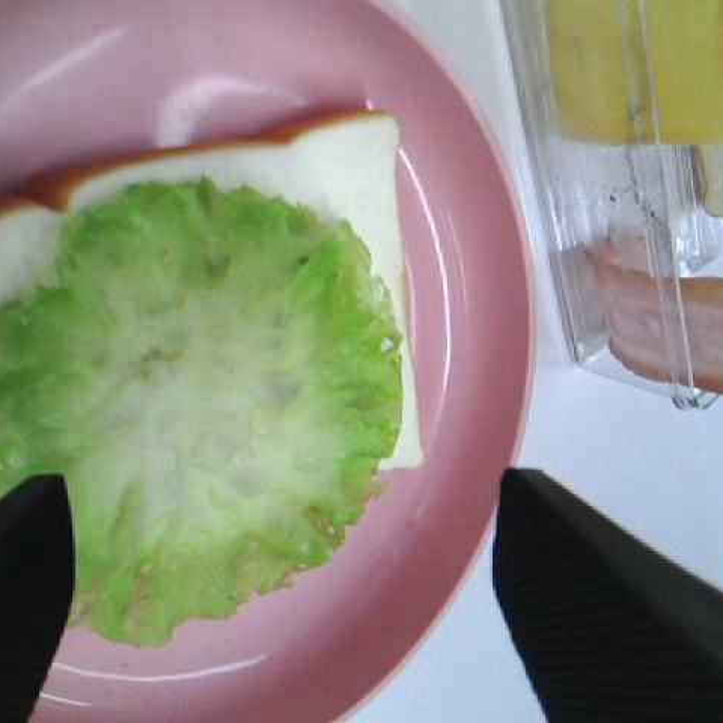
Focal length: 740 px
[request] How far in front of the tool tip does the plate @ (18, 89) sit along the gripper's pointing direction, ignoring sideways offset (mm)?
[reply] Roughly 74 millimetres ahead of the tips.
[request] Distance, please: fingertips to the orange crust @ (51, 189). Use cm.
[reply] That's about 9.3 centimetres.
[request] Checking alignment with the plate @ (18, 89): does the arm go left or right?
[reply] Left, that's it.
